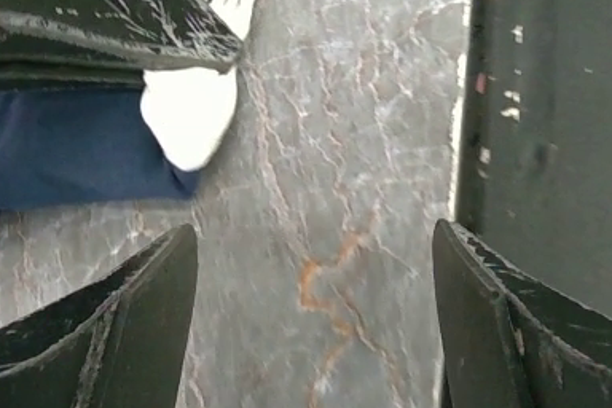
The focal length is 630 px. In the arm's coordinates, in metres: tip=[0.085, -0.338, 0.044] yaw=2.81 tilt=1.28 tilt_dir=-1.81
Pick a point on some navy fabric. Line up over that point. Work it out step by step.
Navy fabric: at (15, 152)
Where the gripper would land: (352, 270)
Error right in the picture ≈ -0.104 m
Error up in the picture ≈ 0.040 m
Picture right, in the arm's axes = (cos(yaw), sin(yaw)) = (cos(2.81), sin(2.81)) = (-0.946, 0.326)
Picture up, in the arm's axes = (-sin(yaw), cos(yaw)) = (-0.326, -0.946)
Move = error right × picture right + error up × picture up = -0.104 × (-0.946, 0.326) + 0.040 × (-0.326, -0.946) = (0.085, -0.072) m
Goal = tip + move = (0.085, -0.338) + (0.085, -0.072) = (0.170, -0.410) m
Distance to move = √(0.085² + (-0.072)²) = 0.111 m
Lined up already (within 0.02 m)? 0.111 ≥ 0.02, so no
